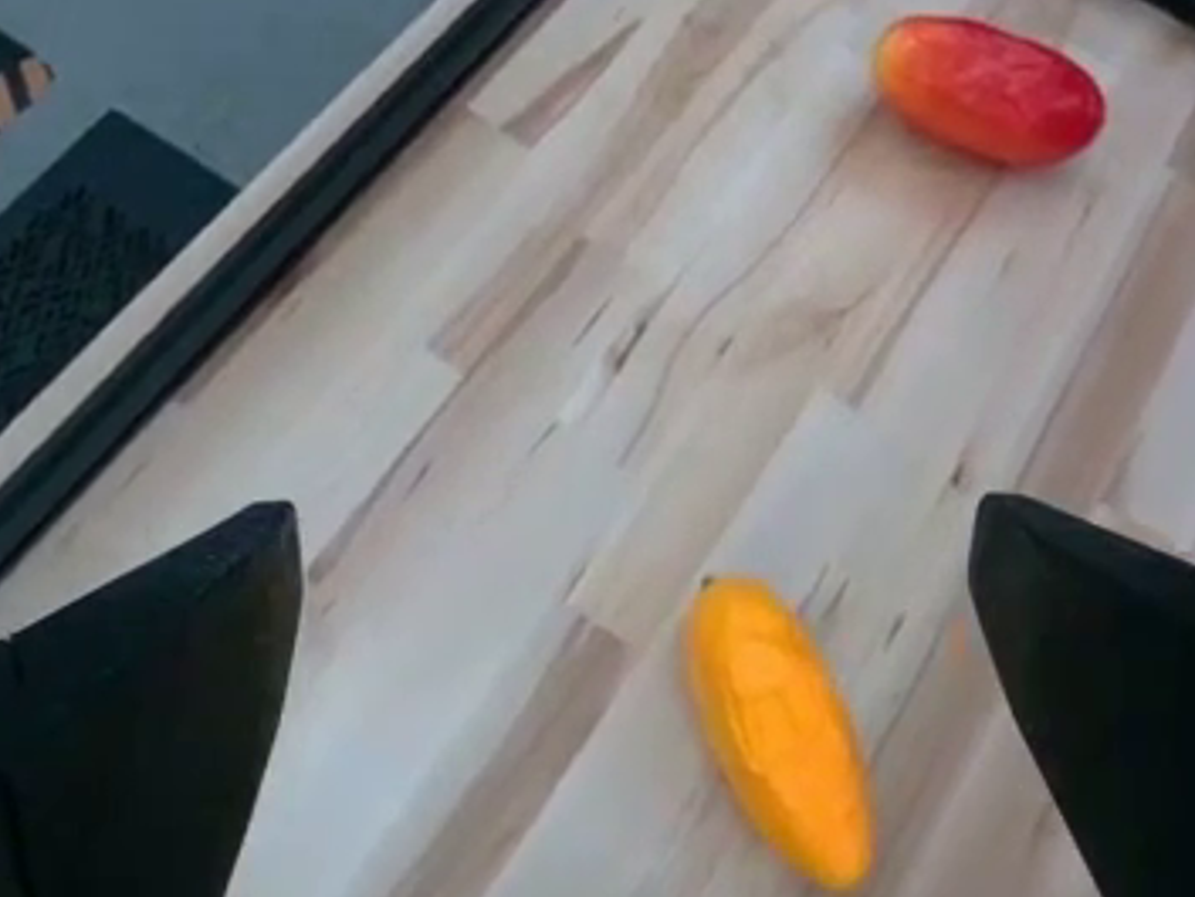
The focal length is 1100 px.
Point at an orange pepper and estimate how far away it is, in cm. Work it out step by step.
Position in the image: (776, 732)
Edge pixels: (707, 581), (851, 887)
Span in pixels = √((851 − 707)² + (887 − 581)²) = 338 px
Physical span ≈ 11.8 cm
Depth = focal length × physical span / span in pixels = 1100 × 11.8 / 338 = 38.4 cm
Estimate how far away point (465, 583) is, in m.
0.458
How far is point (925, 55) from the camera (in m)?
0.532
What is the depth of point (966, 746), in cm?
44.5
